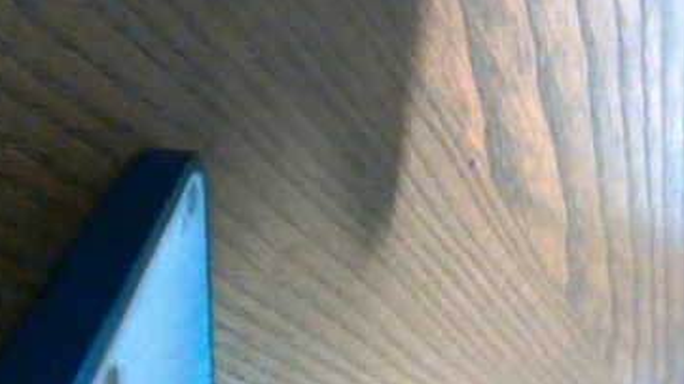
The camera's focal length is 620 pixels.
distance camera the point at x=601, y=129
Roughly is fine. Answer: 17 centimeters
Of the point at x=366, y=72 and the point at x=673, y=243, which one is farther from the camera? Answer: the point at x=673, y=243
Find the distance between the point at x=218, y=195 and the camera. Roughly is fine. Answer: 9 centimeters
